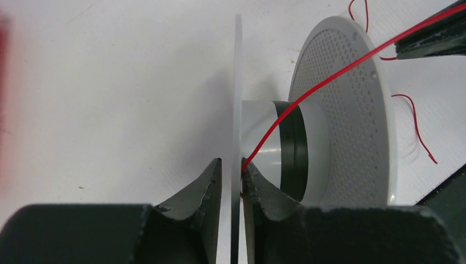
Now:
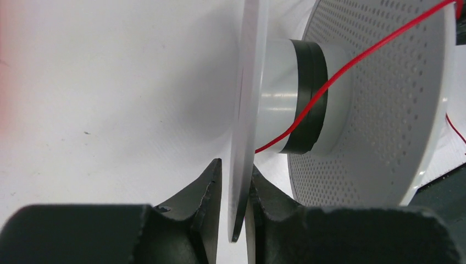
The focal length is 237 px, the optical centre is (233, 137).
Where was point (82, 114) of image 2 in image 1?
[77, 170]
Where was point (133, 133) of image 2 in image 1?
[125, 183]
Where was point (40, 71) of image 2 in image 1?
[40, 135]
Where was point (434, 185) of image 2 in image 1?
[429, 200]
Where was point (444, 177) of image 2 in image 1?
[437, 191]
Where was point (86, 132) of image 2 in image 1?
[80, 187]
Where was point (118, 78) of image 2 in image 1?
[110, 133]
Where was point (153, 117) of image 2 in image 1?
[143, 166]
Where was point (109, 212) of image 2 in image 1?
on the gripper
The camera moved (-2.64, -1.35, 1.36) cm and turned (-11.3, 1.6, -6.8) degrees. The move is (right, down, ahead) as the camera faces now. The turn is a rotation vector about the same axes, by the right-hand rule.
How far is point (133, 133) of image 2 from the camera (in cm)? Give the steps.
Same point in image 1: (125, 183)
Lens distortion: small
With the camera's turn undone = (125, 183) rotated by (11.3, -1.6, 6.8) degrees = (116, 123)
Parallax in x = 116 - 133 = -17 px
Pixels from centre = 116 - 233 = -117 px
Depth = (focal length · move right - pixels from centre · move ahead) / parallax = (237 · (-2.64) - (-117) · 1.36) / (-17) = (-625.68 - (-159.12)) / (-17) = -466.56 / (-17) = 27.4 cm
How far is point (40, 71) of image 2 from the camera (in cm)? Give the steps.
Same point in image 1: (40, 135)
Lens distortion: small
With the camera's turn undone = (40, 135) rotated by (11.3, -1.6, 6.8) degrees = (27, 62)
Parallax in x = 27 - 40 = -13 px
Pixels from centre = 27 - 233 = -206 px
Depth = (focal length · move right - pixels from centre · move ahead) / parallax = (237 · (-2.64) - (-206) · 1.36) / (-13) = (-625.68 - (-280.16)) / (-13) = -345.52 / (-13) = 26.6 cm
